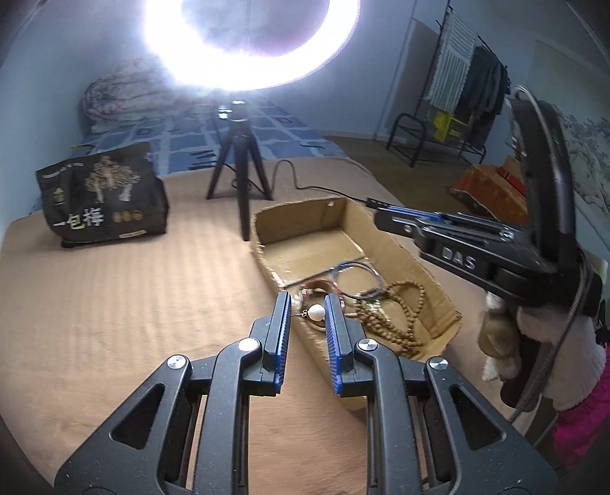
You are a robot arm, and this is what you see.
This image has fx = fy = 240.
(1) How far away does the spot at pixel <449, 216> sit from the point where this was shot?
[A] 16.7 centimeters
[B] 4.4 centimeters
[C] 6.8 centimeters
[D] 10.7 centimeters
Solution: [A]
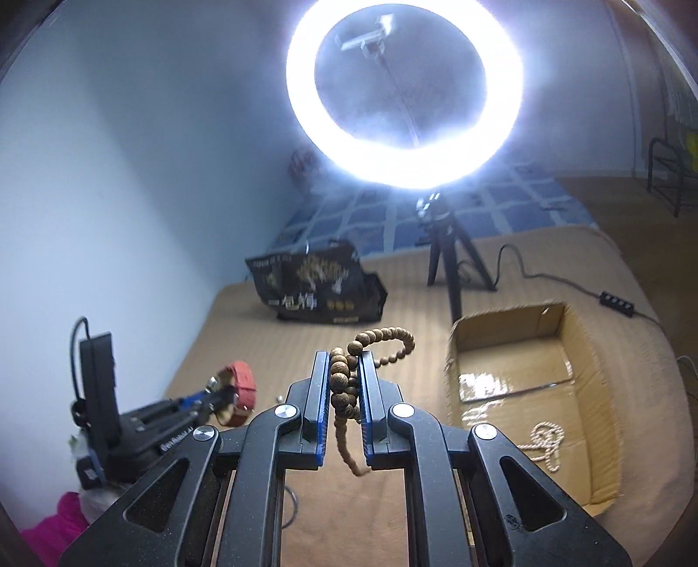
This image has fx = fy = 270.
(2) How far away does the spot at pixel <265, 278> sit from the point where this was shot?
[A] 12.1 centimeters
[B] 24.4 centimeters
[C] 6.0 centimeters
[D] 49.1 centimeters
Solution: [D]
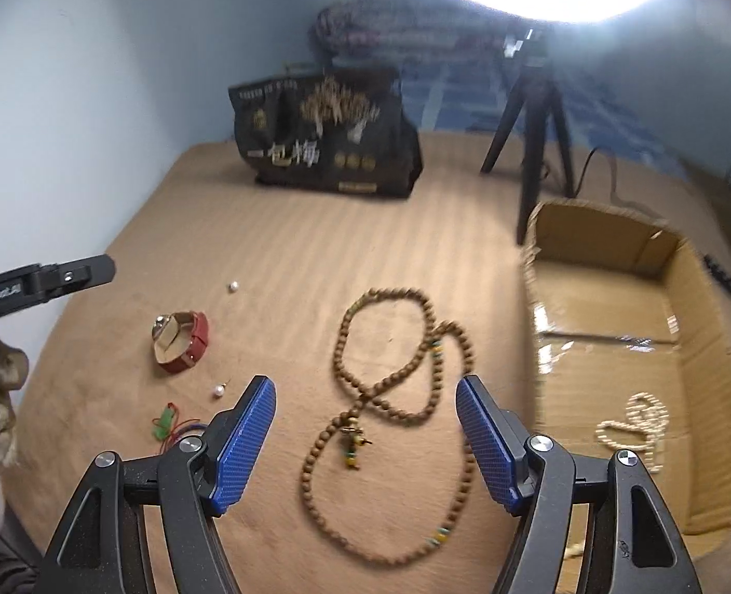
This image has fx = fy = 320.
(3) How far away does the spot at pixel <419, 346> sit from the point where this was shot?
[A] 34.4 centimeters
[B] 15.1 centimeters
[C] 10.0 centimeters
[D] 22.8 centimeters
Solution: [D]
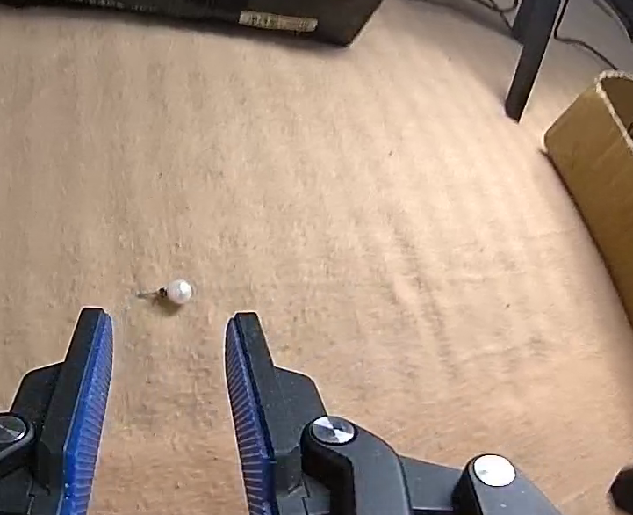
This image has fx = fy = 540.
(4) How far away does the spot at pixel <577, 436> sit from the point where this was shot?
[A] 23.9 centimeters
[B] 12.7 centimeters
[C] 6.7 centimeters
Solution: [A]
